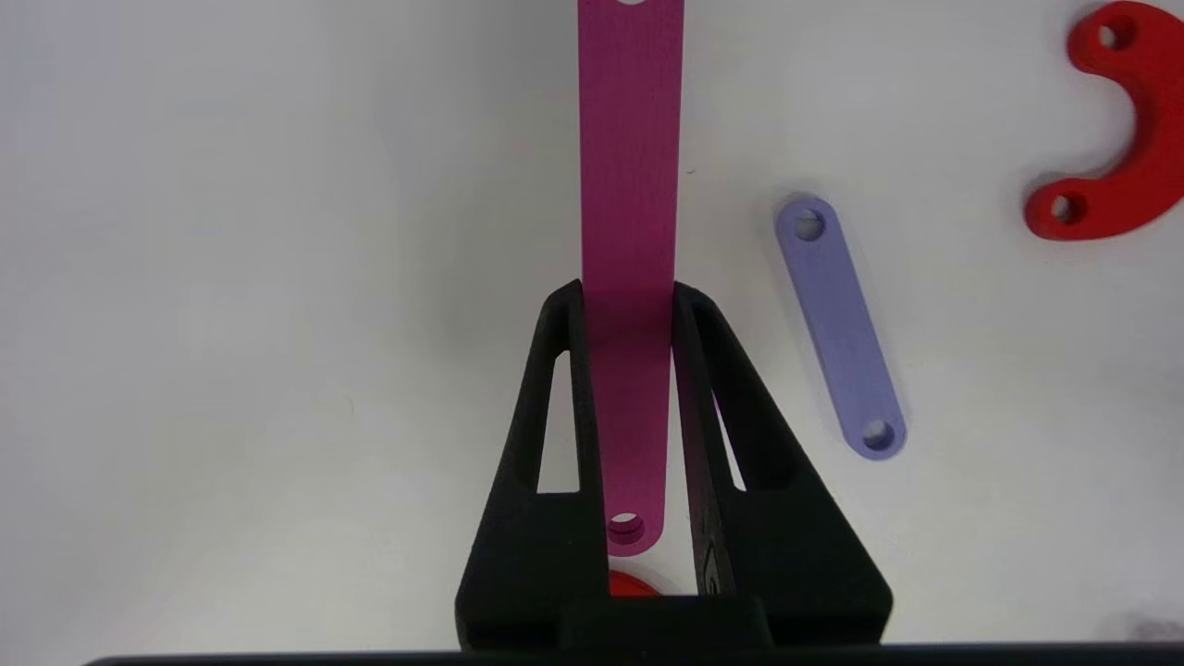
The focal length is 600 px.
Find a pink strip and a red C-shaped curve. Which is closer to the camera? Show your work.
Pink strip: pixel (626, 405), depth ≈ 13.1 cm
Red C-shaped curve: pixel (1128, 38), depth ≈ 17.3 cm
Depths: 13.1 < 17.3
Answer: pink strip
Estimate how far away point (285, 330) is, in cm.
21.1
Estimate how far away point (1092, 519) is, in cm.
19.3
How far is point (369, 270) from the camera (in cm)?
20.6
